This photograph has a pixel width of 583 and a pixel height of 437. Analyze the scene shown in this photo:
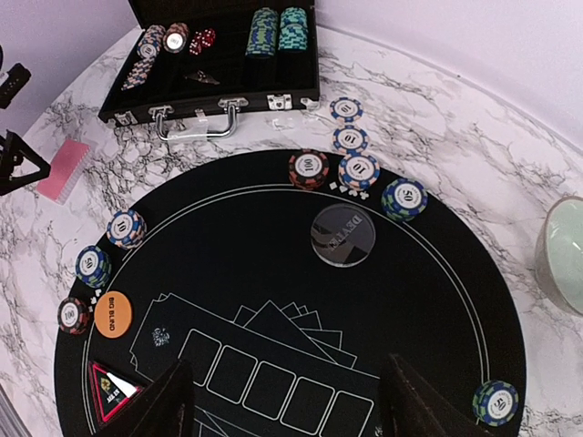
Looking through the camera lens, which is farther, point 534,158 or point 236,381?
point 534,158

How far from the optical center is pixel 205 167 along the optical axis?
34.2 cm

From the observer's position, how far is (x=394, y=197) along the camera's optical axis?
28.4cm

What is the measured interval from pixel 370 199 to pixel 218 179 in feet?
0.528

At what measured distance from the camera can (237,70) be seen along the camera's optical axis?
393 millimetres

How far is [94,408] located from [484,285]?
16.02 inches

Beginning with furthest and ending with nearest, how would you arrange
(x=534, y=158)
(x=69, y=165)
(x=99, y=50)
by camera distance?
(x=99, y=50), (x=69, y=165), (x=534, y=158)

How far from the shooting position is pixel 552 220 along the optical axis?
0.215 m

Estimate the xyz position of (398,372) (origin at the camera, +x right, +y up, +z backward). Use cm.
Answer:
(3.3, -4.6, -8.0)

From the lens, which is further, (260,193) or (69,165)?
(69,165)

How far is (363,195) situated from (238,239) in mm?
131

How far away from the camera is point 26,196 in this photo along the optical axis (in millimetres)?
369

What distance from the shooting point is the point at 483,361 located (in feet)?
0.739

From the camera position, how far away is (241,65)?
0.387 meters

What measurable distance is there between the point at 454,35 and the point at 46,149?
0.642 metres

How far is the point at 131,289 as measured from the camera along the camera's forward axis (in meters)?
0.290

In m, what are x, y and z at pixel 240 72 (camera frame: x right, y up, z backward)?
(-0.055, 0.185, -0.374)

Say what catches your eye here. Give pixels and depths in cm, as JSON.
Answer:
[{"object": "orange blind disc", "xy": [113, 314], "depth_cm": 27.7}, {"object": "dealer disc", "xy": [342, 237], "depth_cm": 28.5}, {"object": "round black mat", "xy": [228, 265], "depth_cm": 29.1}]
